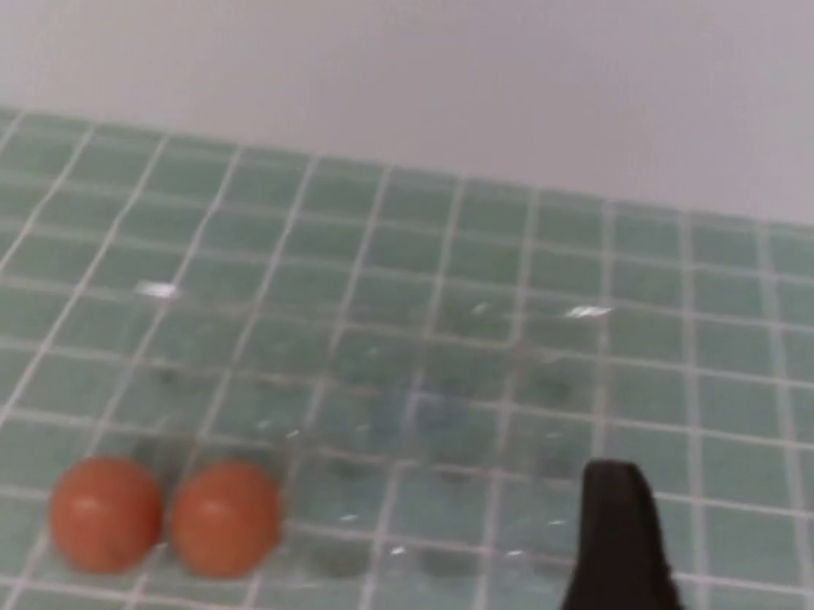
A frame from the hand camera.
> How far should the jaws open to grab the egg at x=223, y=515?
around 4.4 cm
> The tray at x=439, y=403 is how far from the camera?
around 43.3 cm
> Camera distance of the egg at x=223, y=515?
around 35.0 cm
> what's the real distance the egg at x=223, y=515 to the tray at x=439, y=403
around 12.2 cm
